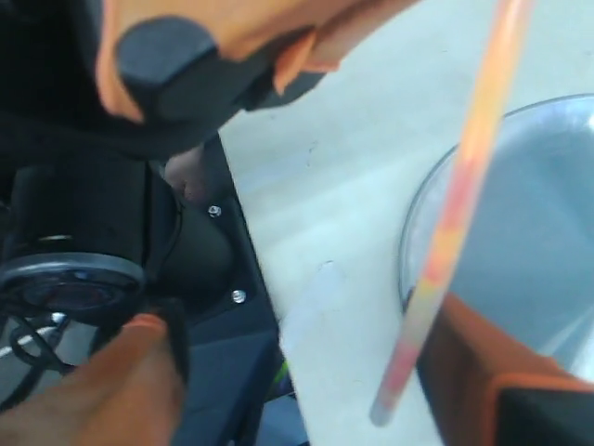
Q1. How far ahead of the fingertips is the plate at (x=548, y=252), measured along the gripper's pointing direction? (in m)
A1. 0.167 m

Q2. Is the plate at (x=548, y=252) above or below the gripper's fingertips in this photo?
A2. above

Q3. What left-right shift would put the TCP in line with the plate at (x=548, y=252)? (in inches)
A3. right: 6.4 in

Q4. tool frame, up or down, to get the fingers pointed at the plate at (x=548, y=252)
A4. down

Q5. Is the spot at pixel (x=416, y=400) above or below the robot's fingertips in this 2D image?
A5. below

